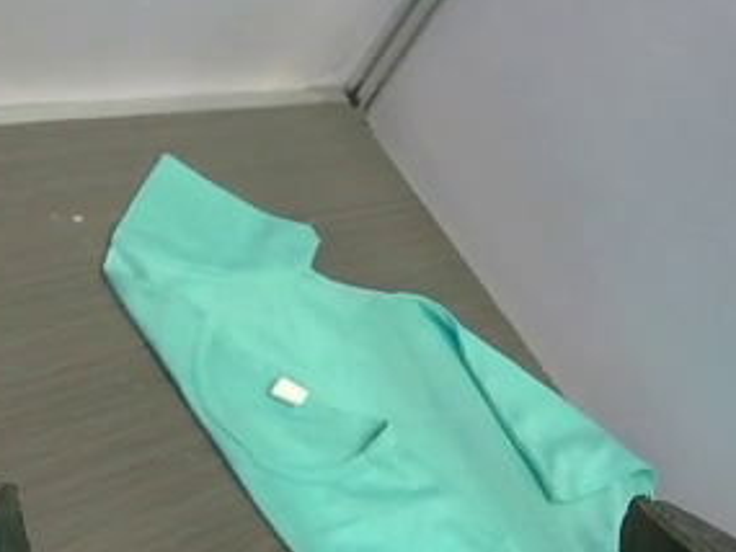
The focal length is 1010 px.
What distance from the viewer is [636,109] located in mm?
970

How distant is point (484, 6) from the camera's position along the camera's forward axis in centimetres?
106.9

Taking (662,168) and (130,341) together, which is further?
(662,168)

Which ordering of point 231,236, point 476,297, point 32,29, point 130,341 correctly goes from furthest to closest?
point 476,297 → point 231,236 → point 32,29 → point 130,341

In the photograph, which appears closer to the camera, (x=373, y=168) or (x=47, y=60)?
(x=47, y=60)

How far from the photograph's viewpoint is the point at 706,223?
939mm

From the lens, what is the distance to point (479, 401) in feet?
3.041

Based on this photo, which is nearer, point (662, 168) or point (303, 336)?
point (303, 336)

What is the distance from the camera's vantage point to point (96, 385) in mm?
722

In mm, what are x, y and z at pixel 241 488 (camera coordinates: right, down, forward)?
(-93, 156, 729)

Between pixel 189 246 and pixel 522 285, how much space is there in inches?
15.13

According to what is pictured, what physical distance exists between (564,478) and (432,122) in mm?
432

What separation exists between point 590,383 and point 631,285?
115 mm

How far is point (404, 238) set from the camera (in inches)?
40.58

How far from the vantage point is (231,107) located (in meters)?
1.026

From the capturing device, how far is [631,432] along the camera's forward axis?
1022 mm

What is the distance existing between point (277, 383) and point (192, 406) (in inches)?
3.07

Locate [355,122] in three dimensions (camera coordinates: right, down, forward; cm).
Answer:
(-1.5, -16.4, 112.3)

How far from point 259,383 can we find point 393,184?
357 millimetres

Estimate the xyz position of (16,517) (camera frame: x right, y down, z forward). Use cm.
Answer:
(-5.0, 3.5, 14.1)

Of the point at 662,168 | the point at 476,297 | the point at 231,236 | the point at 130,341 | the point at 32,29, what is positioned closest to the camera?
the point at 130,341

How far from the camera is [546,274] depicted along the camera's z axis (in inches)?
41.82

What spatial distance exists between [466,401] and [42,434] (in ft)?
1.296
